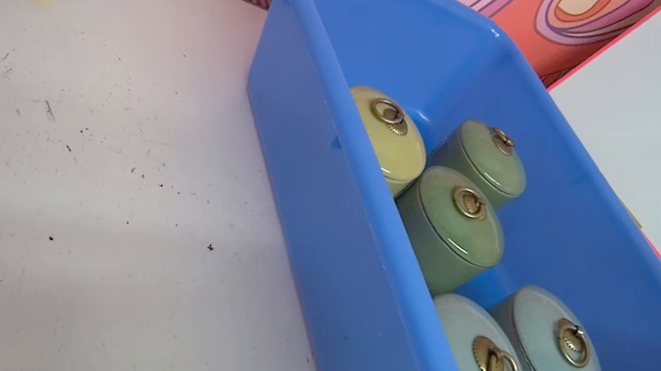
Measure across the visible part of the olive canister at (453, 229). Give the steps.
Real span ~ 7.8 cm
Edge pixels: (430, 168), (472, 277)
Apparent span = sqrt((472 - 430)**2 + (277 - 168)**2) = 117 px
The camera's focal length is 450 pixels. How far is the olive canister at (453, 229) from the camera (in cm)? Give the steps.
Depth = focal length * real span / apparent span = 450 * 7.8 / 117 = 30.0 cm
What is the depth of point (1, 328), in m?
0.22
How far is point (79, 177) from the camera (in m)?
0.28
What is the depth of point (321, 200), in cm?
28.2
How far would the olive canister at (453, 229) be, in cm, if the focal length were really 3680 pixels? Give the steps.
Depth = focal length * real span / apparent span = 3680 * 7.8 / 117 = 245.3 cm
